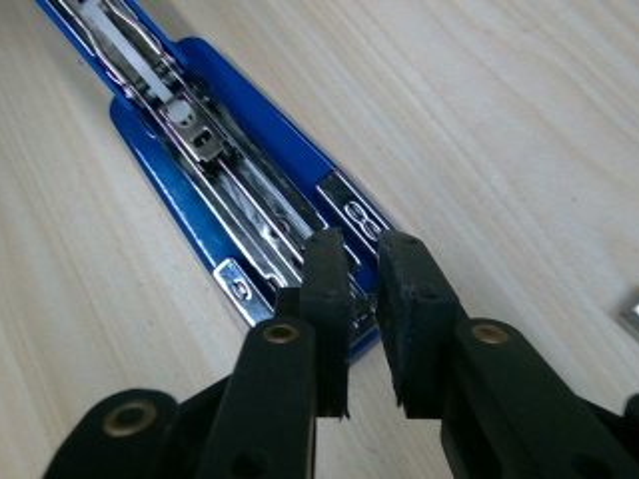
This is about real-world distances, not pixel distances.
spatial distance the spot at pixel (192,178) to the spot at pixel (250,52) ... 62 mm
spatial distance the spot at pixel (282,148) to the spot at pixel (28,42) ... 137 mm
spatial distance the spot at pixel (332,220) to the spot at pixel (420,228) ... 32 mm
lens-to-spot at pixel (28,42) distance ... 195 mm
